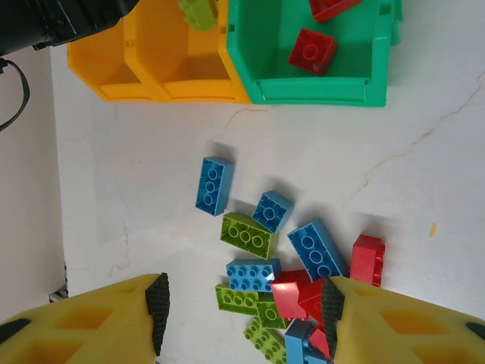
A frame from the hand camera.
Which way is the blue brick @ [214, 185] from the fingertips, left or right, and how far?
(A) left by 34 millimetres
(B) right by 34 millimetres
A
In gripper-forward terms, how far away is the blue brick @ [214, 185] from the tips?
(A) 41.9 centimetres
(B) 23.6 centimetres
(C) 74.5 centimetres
B
